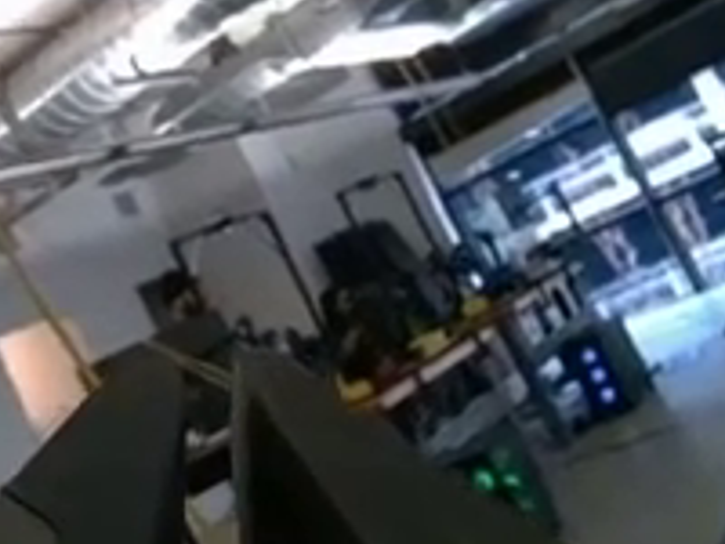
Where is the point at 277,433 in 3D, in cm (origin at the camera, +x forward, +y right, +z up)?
(8.9, -0.7, -1.2)

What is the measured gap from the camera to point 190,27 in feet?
16.535

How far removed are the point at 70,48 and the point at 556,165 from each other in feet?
7.429

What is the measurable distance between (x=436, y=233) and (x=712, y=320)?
1206 millimetres

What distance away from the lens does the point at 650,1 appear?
5655 mm

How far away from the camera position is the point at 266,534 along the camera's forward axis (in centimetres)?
9.1

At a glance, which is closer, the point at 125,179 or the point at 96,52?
the point at 96,52

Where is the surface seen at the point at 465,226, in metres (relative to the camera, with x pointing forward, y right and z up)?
(5.642, 0.443, 0.213)

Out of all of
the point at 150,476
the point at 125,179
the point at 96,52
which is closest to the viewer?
the point at 150,476

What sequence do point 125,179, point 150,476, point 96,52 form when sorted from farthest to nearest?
point 125,179, point 96,52, point 150,476

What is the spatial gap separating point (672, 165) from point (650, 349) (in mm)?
818

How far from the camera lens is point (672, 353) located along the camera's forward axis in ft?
18.168

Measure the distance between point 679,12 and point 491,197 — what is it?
1.170 meters

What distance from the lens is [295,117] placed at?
5837mm

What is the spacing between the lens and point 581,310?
5555mm

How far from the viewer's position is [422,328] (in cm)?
556.5

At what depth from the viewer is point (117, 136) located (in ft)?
18.251

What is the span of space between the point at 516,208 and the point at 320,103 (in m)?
1.058

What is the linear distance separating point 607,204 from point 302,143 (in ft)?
4.620

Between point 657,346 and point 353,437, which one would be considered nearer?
point 353,437

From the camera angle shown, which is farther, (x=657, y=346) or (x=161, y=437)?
(x=657, y=346)

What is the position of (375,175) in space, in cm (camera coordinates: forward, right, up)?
(578.8, 3.8, 46.3)

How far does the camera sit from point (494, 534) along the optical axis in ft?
0.243
